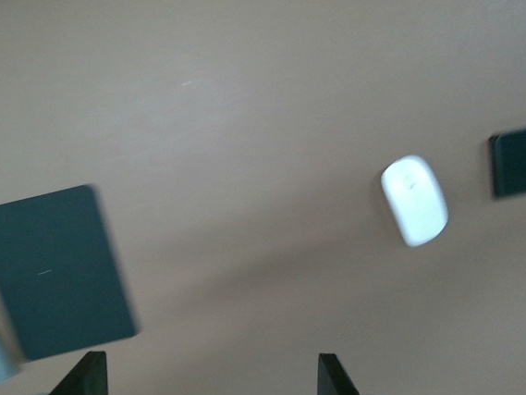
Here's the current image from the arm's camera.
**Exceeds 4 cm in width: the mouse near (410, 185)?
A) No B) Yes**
B

